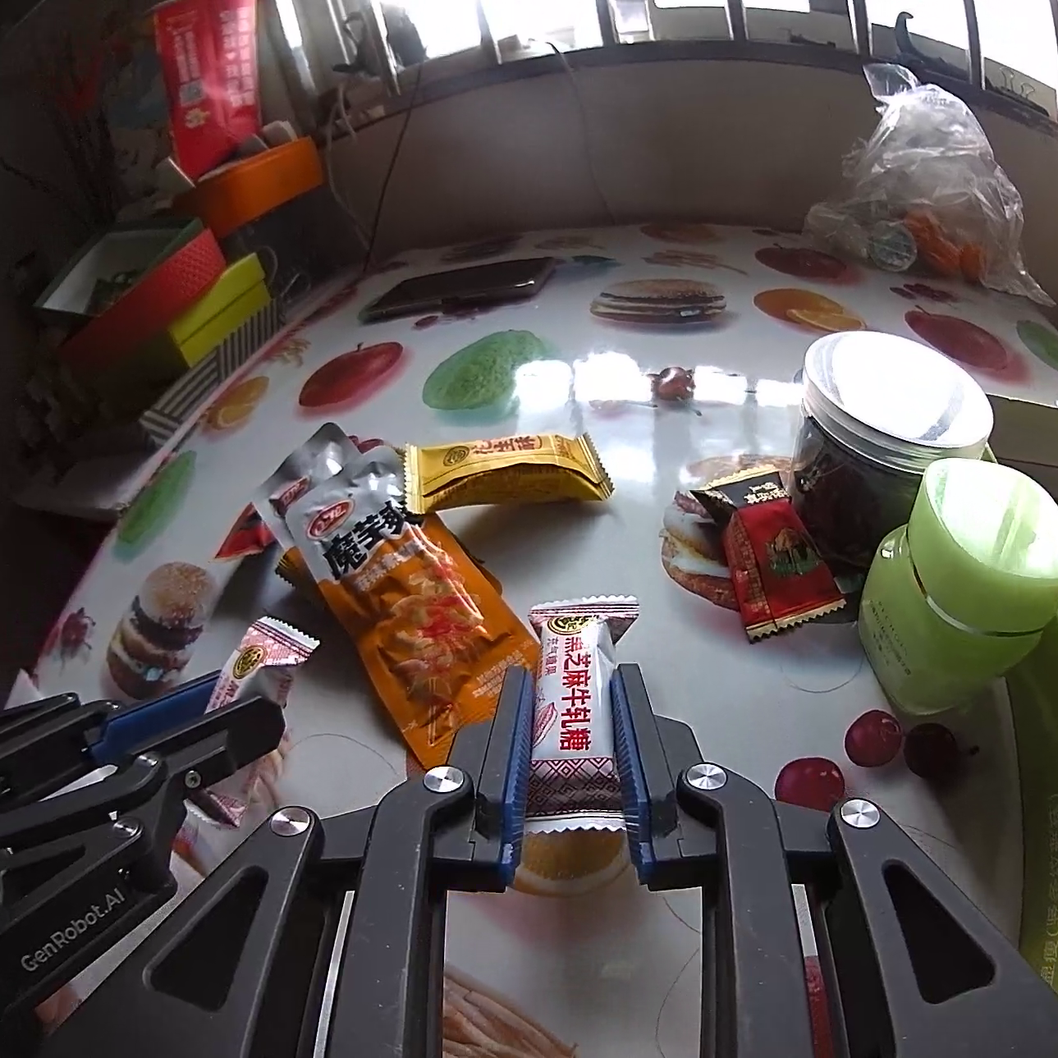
Which of the yellow packet @ x=515, y=467 or the orange pouch survives longer if the picture is cropped downward from its top?
Answer: the orange pouch
To slide the red sachet @ x=784, y=585 away from the centre of the photo, which side of it should I push, right or left?
Answer: left
When pixel columns are numbered from the left, which object has the smaller column index, the orange pouch or the red sachet @ x=784, y=585?
Answer: the orange pouch
If the gripper ignored the item closer to the image's bottom edge, which of the yellow packet @ x=515, y=467 or the orange pouch would it pick?
Answer: the yellow packet
